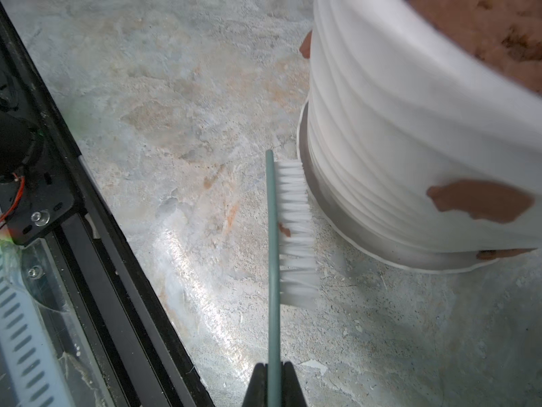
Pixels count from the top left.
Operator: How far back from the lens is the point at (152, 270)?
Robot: 21.9 centimetres
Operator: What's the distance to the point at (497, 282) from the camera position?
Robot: 19.3 centimetres
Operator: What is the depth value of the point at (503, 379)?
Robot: 18.5 centimetres
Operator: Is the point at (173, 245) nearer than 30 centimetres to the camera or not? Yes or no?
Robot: yes
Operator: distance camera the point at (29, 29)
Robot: 26.0 centimetres
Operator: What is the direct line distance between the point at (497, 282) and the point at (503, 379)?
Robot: 7.0 centimetres
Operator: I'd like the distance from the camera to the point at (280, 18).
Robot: 24.0 centimetres
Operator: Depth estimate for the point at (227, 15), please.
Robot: 24.5 centimetres
